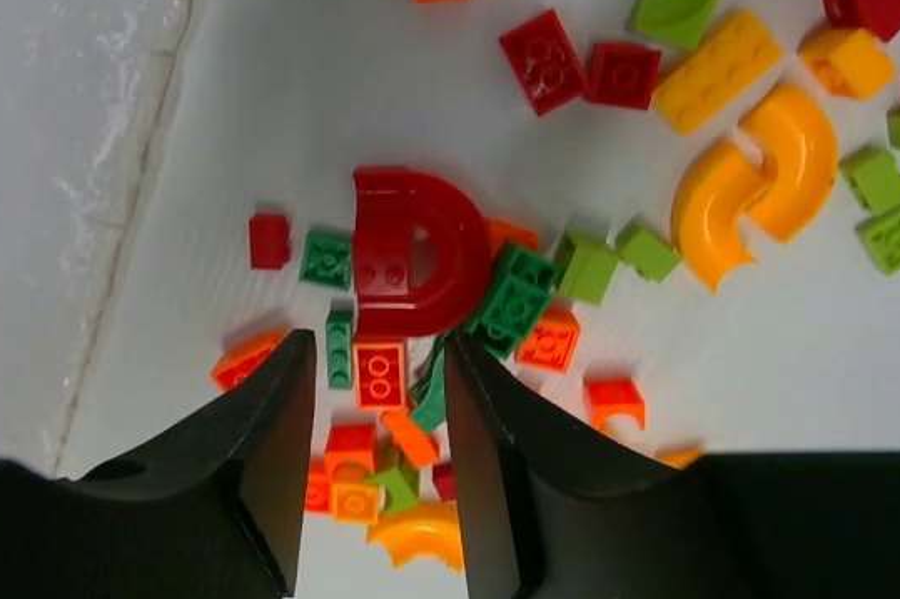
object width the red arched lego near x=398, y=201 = 4 cm
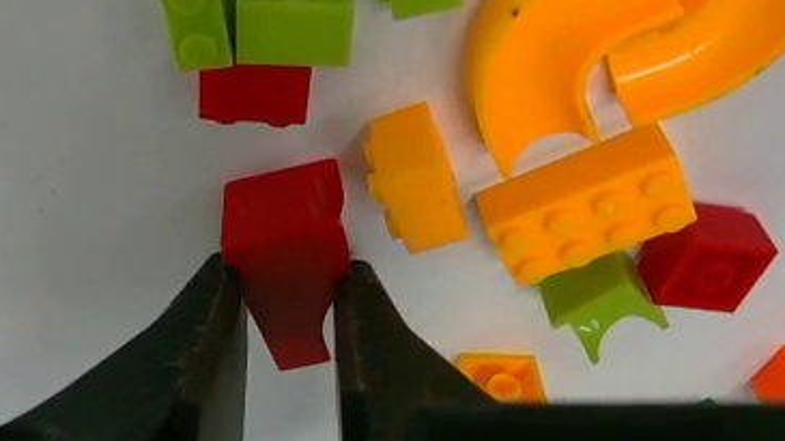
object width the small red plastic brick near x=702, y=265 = 2 cm
